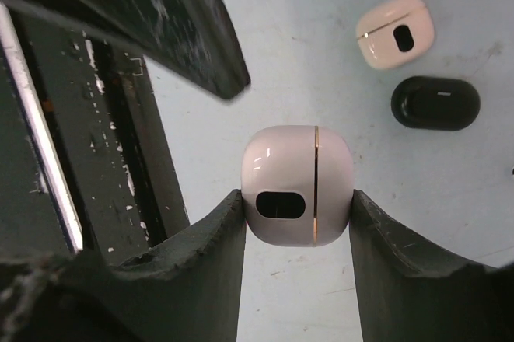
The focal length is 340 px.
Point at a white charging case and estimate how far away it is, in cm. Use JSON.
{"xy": [298, 184], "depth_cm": 12.5}
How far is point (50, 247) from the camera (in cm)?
25.8
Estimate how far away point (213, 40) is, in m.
0.08
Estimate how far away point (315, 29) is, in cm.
25.1
